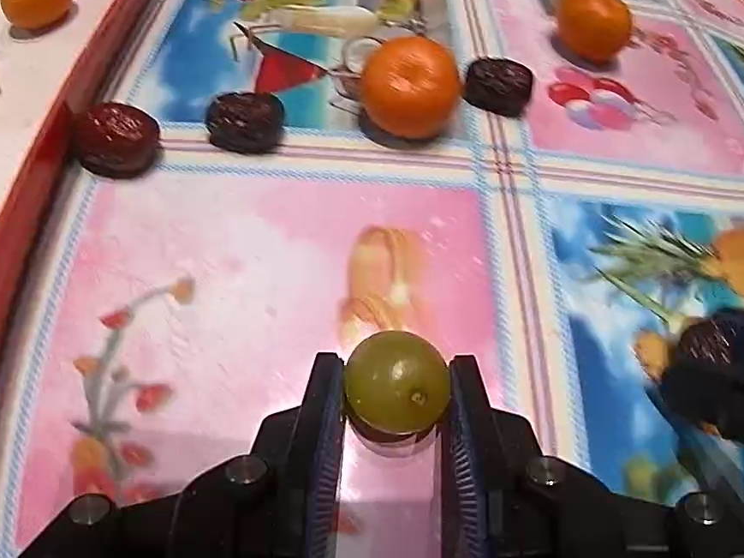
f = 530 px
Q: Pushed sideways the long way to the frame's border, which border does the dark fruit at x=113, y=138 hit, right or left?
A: right
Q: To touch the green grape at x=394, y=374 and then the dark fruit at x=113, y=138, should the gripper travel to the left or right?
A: left
